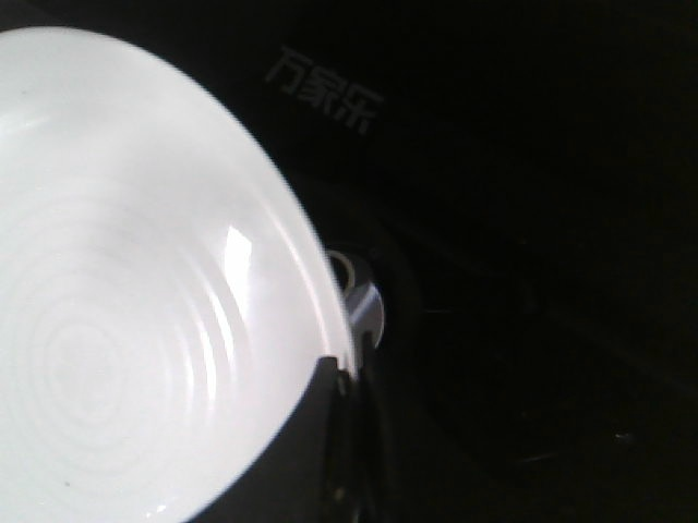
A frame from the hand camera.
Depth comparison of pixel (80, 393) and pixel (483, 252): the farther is pixel (483, 252).
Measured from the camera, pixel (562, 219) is 173 mm away.
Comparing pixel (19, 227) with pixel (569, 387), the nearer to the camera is pixel (19, 227).
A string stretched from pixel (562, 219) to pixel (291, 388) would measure 104 mm.
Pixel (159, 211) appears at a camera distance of 134 mm.
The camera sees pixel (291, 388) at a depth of 124 mm.
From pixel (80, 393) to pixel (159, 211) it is 52 mm.
